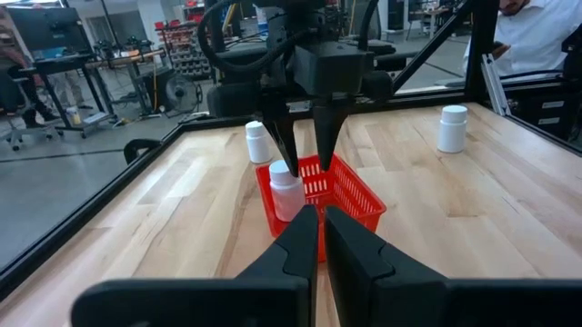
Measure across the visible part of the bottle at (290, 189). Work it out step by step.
Real span ≈ 3.9 cm
Edges: (272, 193), (303, 187)
Span in pixels = √((303 - 272)² + (193 - 187)²) = 32 px
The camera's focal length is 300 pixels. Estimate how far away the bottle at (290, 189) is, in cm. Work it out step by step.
Distance from the camera = focal length × real span / span in pixels = 300 × 3.9 / 32 = 36.6 cm
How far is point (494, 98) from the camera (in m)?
0.650
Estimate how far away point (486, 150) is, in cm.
48.9
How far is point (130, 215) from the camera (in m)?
0.453
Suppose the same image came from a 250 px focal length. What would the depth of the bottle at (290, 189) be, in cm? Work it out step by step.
Distance from the camera = focal length × real span / span in pixels = 250 × 3.9 / 32 = 30.5 cm
